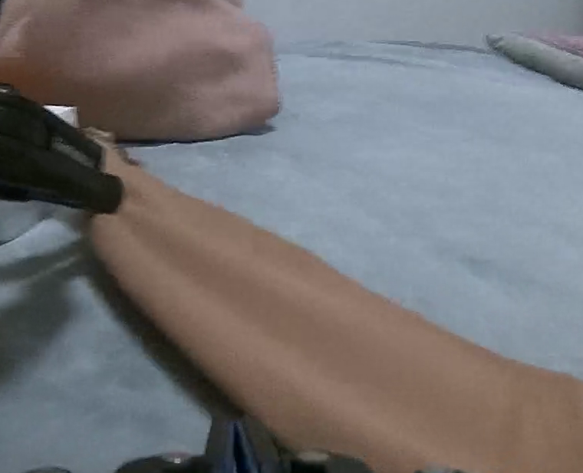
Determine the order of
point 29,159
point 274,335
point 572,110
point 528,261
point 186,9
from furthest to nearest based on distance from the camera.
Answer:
point 572,110 > point 186,9 > point 528,261 > point 274,335 > point 29,159

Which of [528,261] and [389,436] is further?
[528,261]

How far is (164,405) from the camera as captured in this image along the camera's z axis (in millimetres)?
197

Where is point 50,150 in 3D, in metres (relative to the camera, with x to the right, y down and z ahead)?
(-0.080, -0.030, 0.176)

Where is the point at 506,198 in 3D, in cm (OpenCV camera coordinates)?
(16.6, -3.1, 41.6)

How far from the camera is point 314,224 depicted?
344 millimetres

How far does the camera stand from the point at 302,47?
0.95 meters

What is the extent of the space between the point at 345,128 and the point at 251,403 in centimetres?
38.0

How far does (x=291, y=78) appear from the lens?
71.1 centimetres

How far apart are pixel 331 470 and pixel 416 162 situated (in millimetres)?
399

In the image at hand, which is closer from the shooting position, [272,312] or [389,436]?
[389,436]

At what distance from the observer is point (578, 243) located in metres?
0.36

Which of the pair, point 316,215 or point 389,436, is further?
point 316,215

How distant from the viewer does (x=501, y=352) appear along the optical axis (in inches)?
9.76

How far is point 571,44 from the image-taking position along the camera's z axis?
102.7cm

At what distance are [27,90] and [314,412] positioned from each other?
1.161 feet

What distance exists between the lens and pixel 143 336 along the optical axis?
232mm

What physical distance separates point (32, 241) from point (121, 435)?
162mm

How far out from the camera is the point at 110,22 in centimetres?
40.1

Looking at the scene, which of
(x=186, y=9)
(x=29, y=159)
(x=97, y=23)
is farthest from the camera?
(x=186, y=9)

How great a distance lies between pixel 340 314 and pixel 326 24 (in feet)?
4.93

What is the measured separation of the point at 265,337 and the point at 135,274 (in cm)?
6.3

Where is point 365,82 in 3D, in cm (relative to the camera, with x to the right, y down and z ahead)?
(10.0, -20.6, 73.3)
